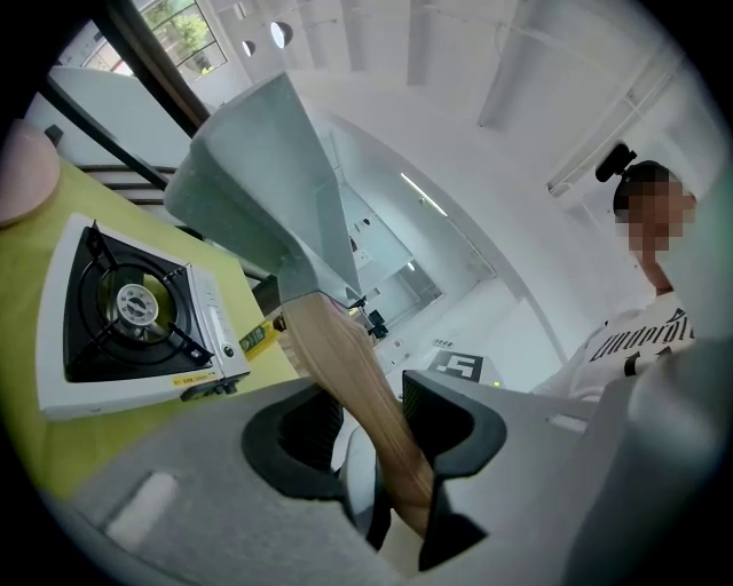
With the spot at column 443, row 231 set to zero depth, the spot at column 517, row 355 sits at -2.31 meters.
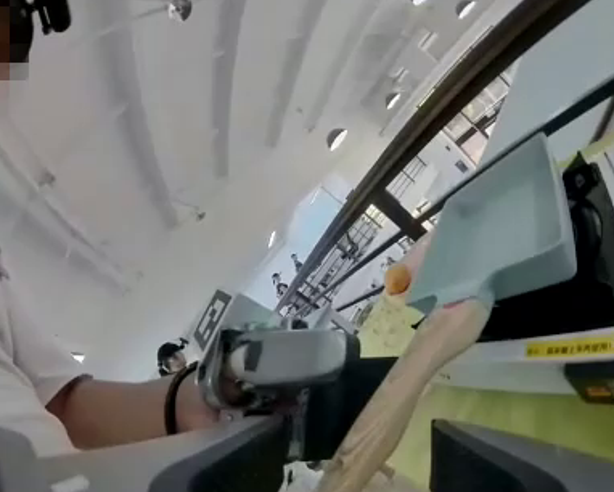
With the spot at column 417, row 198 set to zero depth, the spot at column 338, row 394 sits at -7.08 meters.
